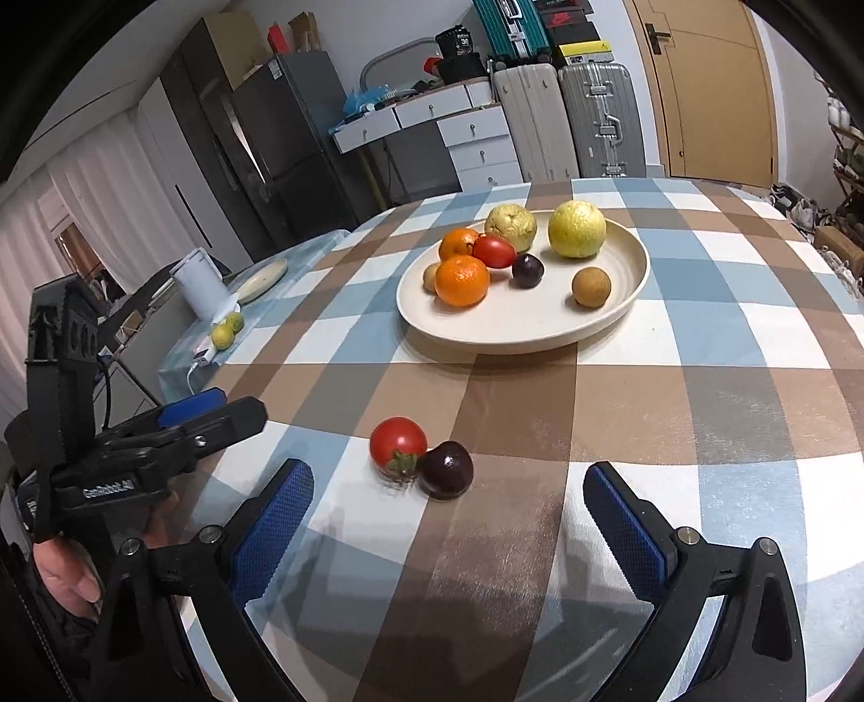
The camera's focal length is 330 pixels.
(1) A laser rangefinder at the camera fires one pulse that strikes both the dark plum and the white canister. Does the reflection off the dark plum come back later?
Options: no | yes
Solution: no
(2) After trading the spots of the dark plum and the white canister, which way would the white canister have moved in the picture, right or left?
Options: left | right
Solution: right
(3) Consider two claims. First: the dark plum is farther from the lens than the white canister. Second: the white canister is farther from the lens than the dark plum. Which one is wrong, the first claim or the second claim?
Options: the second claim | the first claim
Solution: the first claim
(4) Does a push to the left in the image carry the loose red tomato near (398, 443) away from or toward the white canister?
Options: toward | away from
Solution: toward
